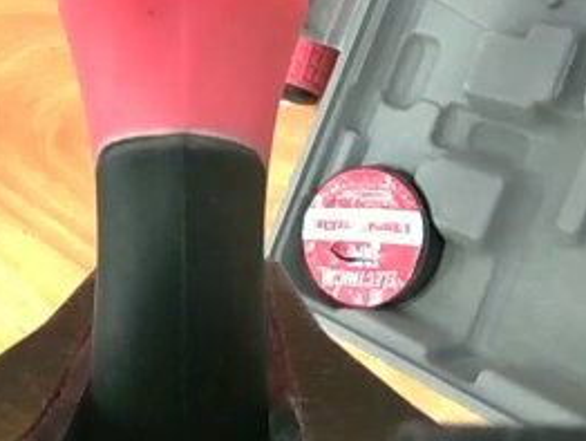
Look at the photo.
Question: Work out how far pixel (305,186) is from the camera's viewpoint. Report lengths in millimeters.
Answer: 281mm

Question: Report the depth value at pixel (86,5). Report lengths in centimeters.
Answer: 7.1cm

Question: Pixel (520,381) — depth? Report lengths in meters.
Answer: 0.236m

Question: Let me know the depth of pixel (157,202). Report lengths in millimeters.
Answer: 76mm

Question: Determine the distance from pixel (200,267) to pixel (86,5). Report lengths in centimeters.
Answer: 2.5cm

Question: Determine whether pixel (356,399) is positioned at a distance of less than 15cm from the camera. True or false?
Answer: true

